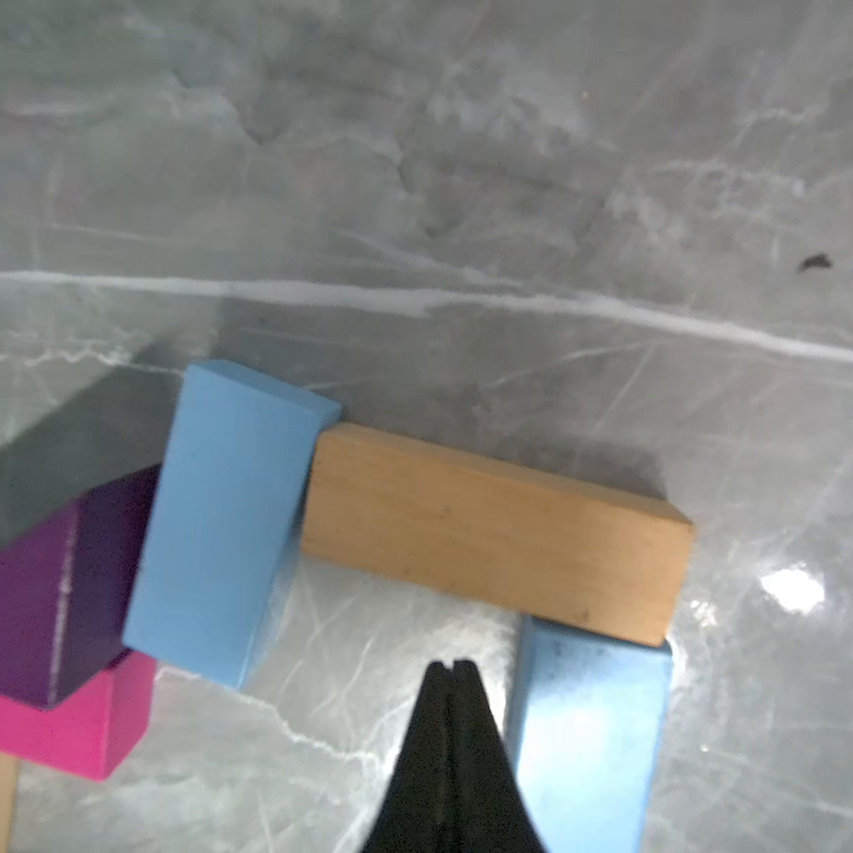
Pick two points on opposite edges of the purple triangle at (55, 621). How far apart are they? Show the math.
Real size ≈ 3.0 cm
Opposite edges: (6, 547), (92, 675)
Apparent size = √((92 - 6)² + (675 - 547)²) = 154 px
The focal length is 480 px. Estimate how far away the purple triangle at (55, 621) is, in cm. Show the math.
Depth = focal length · real size / apparent size = 480 · 3.0 / 154 = 9.4 cm
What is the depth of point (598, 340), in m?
0.103
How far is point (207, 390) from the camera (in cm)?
9.5
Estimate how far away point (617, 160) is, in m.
0.099
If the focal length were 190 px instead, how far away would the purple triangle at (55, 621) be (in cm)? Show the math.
Depth = focal length · real size / apparent size = 190 · 3.0 / 154 = 3.7 cm
